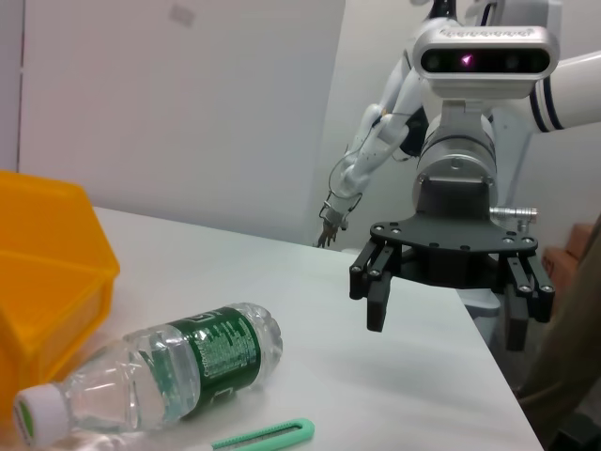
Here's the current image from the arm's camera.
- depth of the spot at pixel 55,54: 0.756 metres
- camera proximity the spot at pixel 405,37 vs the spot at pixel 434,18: the spot at pixel 434,18
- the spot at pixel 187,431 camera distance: 0.368 metres
